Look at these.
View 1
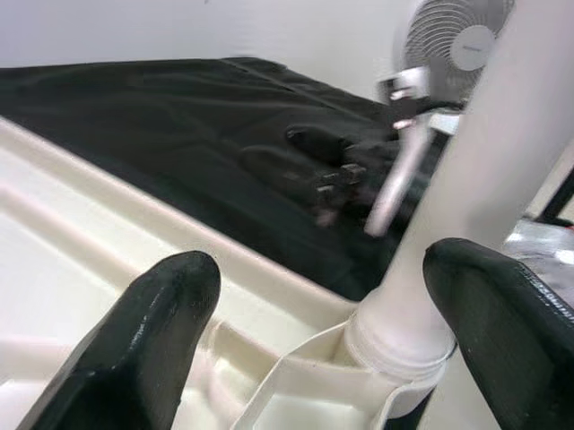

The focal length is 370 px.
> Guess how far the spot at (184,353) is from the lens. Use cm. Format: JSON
{"estimate_cm": 8.0}
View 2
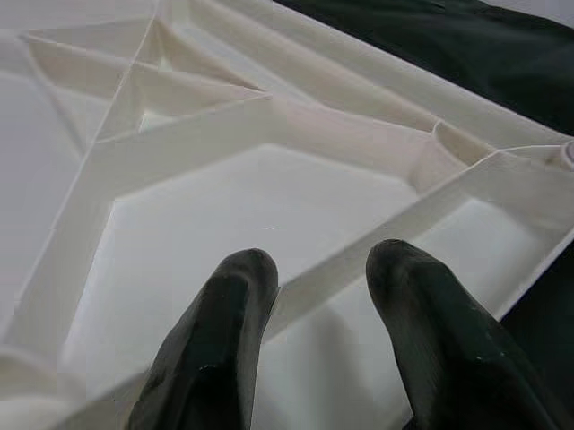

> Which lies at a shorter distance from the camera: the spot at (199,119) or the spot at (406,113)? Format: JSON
{"estimate": "spot at (199,119)"}
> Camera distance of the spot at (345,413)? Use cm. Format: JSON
{"estimate_cm": 11.7}
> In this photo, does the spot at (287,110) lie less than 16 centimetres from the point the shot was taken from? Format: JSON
{"estimate": false}
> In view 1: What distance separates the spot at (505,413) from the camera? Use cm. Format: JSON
{"estimate_cm": 6.8}
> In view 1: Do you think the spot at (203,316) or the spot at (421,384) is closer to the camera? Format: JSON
{"estimate": "spot at (203,316)"}
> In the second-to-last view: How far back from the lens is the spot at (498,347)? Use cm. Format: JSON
{"estimate_cm": 7.2}
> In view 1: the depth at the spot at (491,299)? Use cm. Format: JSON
{"estimate_cm": 7.3}
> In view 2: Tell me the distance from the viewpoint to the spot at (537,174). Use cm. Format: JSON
{"estimate_cm": 19.3}
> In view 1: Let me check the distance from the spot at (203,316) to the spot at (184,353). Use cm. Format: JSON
{"estimate_cm": 1.4}
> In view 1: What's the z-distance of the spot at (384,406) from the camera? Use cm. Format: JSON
{"estimate_cm": 17.4}
